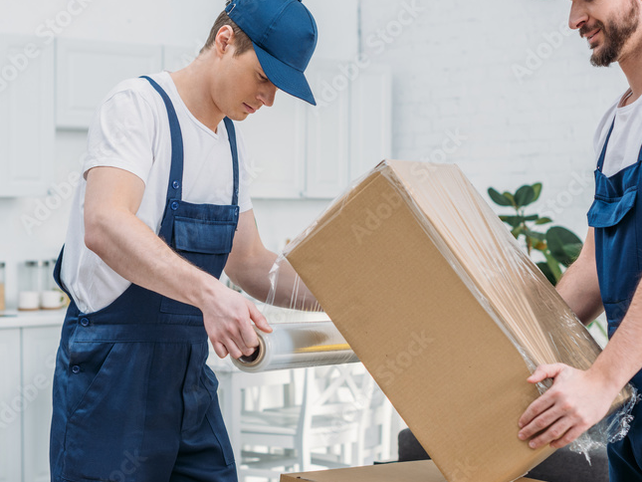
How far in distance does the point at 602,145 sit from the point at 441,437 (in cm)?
68

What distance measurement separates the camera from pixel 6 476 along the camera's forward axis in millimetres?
4288

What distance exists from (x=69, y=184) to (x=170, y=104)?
3321 millimetres

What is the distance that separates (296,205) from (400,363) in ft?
14.8

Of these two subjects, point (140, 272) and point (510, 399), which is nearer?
point (510, 399)

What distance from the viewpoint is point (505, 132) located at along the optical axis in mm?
5290

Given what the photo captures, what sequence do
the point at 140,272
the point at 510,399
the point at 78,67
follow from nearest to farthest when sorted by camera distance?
the point at 510,399, the point at 140,272, the point at 78,67

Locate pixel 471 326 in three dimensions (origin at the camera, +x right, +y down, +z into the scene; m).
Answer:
(0.20, 0.11, 1.32)

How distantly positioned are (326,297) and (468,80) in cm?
429

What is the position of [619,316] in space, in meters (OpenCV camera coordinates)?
(0.49, 0.12, 1.62)

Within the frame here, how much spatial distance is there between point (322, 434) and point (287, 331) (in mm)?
2578

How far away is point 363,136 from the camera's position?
5.73 meters

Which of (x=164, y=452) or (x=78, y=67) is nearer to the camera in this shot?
(x=164, y=452)

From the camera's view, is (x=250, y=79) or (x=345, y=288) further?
(x=250, y=79)

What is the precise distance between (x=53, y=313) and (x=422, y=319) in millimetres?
3461

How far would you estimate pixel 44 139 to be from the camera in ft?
15.0

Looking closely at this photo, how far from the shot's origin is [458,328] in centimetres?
133

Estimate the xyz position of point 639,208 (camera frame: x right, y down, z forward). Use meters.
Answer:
(0.51, -0.05, 1.58)

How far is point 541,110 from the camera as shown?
5104 mm

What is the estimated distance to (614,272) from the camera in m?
1.64

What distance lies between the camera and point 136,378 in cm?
171

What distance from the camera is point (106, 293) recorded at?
5.70 feet

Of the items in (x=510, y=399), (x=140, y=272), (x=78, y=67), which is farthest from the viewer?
(x=78, y=67)
